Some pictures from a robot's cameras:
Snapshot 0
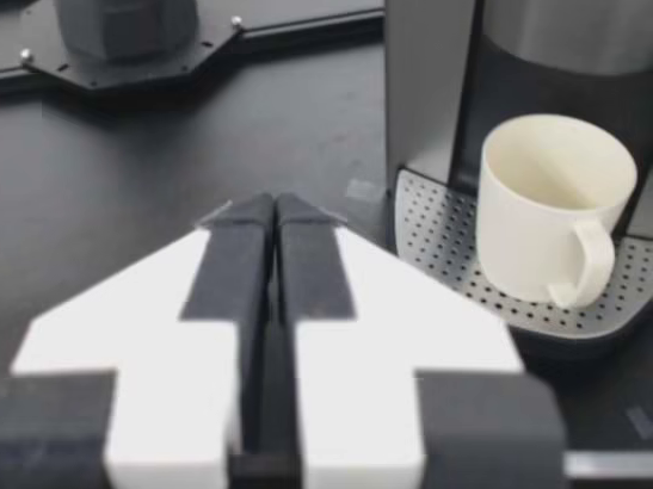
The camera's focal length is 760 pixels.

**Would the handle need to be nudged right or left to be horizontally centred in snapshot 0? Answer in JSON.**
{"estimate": "left"}

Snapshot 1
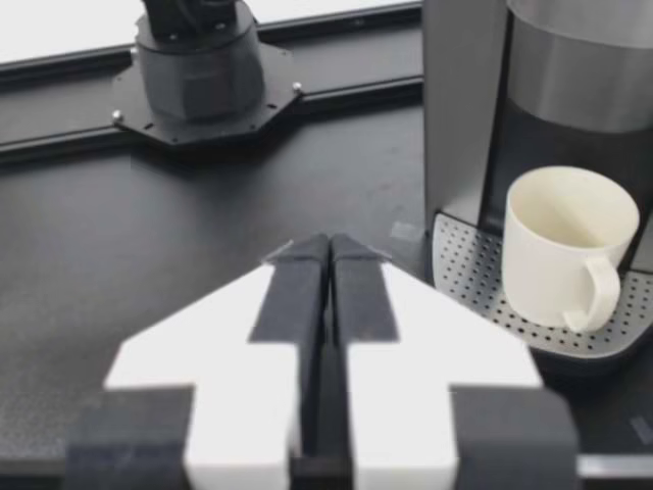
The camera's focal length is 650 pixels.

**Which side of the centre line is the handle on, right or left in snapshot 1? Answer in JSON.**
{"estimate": "right"}

